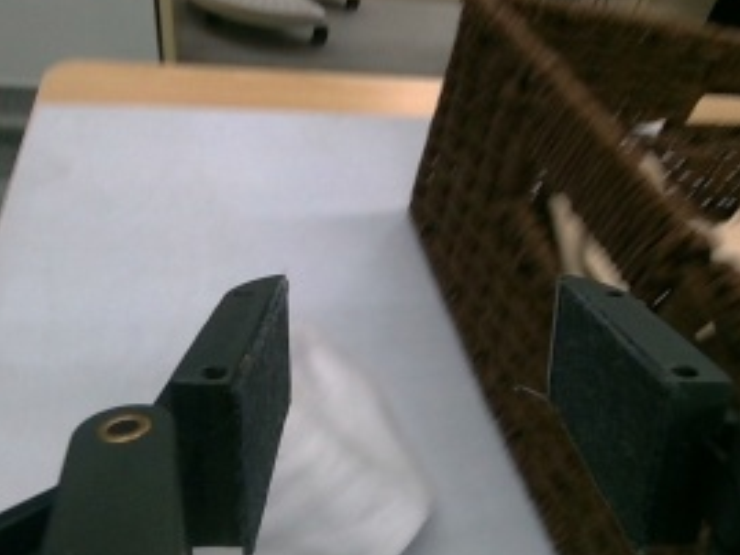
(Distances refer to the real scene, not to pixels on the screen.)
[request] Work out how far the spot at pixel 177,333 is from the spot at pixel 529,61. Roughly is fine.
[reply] It's about 0.18 meters.
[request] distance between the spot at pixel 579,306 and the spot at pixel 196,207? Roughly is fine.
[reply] 0.25 meters
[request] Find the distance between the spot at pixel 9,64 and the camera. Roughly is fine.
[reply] Depth: 1.30 meters.
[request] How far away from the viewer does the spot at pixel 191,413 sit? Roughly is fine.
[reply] I'd say 0.07 meters.
